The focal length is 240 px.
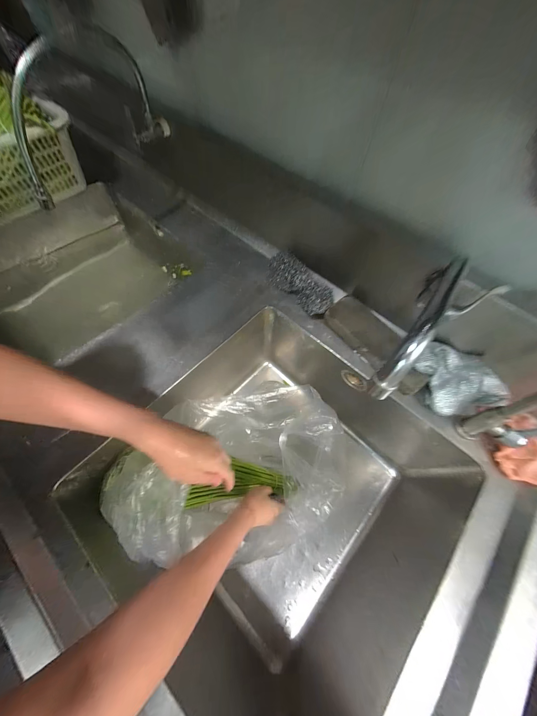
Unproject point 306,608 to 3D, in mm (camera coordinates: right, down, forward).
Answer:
(81, 530, 497)

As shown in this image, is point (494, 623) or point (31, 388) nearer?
point (31, 388)

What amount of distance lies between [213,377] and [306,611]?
534 millimetres

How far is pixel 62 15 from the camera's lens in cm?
57.8

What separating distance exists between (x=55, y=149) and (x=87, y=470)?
716 mm

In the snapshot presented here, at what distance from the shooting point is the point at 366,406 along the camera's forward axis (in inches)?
21.56

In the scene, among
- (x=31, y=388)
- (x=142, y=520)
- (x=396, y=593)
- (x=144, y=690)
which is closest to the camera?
(x=144, y=690)

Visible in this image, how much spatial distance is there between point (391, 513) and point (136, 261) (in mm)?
1034

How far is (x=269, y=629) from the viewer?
18.99 inches

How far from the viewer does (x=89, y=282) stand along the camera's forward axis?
78.7cm

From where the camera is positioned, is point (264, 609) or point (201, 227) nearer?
point (264, 609)

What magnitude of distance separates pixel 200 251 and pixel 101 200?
0.369 meters

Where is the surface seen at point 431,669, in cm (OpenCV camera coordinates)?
(19.3, 37.1, 28.0)

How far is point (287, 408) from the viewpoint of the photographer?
594mm

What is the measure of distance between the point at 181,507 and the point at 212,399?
0.681 feet

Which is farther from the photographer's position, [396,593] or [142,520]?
[396,593]

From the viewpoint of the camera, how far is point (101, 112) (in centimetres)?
65.2

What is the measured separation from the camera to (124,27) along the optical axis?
0.530m

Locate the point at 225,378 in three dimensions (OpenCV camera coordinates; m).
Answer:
(-0.112, 0.053, 0.617)

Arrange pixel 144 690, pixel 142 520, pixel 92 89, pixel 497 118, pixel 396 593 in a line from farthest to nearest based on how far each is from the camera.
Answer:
pixel 92 89 → pixel 396 593 → pixel 497 118 → pixel 142 520 → pixel 144 690

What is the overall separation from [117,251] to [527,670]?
1172mm

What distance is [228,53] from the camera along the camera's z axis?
1.649ft

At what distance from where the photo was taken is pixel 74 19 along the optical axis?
22.48 inches
